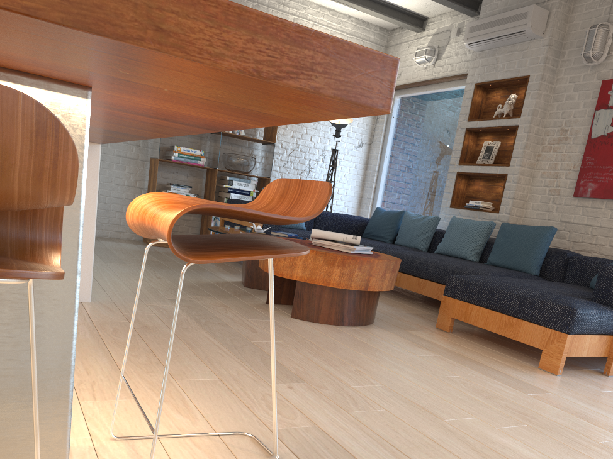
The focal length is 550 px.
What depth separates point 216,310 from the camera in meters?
3.28

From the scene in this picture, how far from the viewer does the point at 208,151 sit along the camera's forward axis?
21.8ft

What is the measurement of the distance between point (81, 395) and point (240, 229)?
3.09 meters

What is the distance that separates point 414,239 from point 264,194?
4.40 metres

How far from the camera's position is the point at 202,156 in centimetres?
631

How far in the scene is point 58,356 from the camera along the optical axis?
991mm

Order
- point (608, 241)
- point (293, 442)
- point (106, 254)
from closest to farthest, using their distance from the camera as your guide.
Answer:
1. point (293, 442)
2. point (608, 241)
3. point (106, 254)

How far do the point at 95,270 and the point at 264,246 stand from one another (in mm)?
3175

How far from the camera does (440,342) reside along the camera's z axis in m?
3.34

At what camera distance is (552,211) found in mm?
5082

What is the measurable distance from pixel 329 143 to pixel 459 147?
1.96m

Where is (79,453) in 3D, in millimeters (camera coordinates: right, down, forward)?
(-585, 570, 1335)

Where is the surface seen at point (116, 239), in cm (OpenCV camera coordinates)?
(-211, 12, 616)

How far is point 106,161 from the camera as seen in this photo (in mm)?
6158

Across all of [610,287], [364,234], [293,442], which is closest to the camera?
[293,442]

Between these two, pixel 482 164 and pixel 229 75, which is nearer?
pixel 229 75

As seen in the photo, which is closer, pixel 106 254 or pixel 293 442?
pixel 293 442

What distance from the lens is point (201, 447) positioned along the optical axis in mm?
1461

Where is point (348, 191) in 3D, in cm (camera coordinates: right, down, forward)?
(57, -50, 767)

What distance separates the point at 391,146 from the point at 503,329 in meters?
4.53

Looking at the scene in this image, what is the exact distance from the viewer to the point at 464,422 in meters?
1.98

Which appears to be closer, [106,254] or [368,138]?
[106,254]

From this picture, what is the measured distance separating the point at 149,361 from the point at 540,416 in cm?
162
